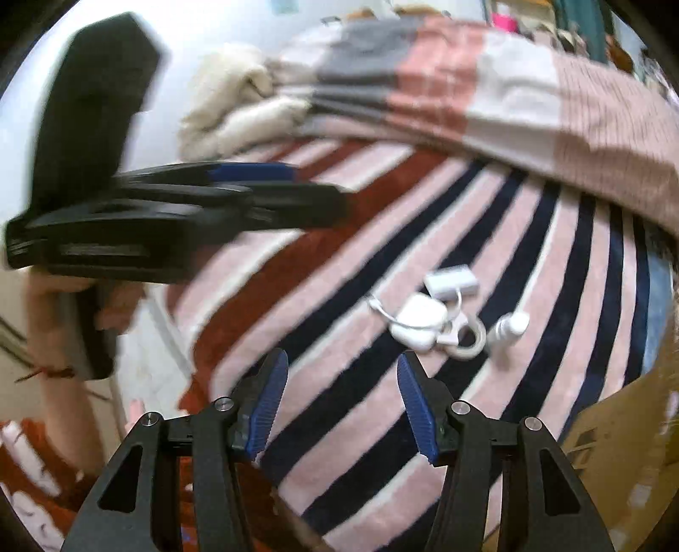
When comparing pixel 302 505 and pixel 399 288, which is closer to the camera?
pixel 302 505

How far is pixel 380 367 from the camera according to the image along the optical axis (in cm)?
22.6

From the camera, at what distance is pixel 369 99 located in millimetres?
416

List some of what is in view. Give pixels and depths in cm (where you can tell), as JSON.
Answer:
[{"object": "rounded white case", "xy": [420, 321], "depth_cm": 22.5}, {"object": "pale ring", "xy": [471, 340]}, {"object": "small white bottle", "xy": [509, 329], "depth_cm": 16.3}, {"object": "flat white rectangular adapter", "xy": [452, 280], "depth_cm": 23.7}]

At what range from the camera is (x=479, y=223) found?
0.970 feet

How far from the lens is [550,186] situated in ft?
1.022

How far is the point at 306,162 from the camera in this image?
0.467 metres

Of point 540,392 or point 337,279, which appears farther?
point 337,279

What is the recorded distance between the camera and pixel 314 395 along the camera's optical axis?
0.732 feet

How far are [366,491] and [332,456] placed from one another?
43mm

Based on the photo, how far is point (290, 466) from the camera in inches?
7.44

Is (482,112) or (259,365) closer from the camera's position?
(259,365)

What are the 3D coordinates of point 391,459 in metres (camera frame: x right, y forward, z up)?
(0.042, 0.176, -0.136)

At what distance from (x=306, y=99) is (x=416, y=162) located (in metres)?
0.329

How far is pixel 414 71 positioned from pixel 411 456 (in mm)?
573

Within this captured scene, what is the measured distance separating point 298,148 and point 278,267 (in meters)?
0.347

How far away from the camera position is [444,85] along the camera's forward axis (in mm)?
332

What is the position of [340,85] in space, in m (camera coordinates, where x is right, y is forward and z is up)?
(0.003, 0.442, 0.444)
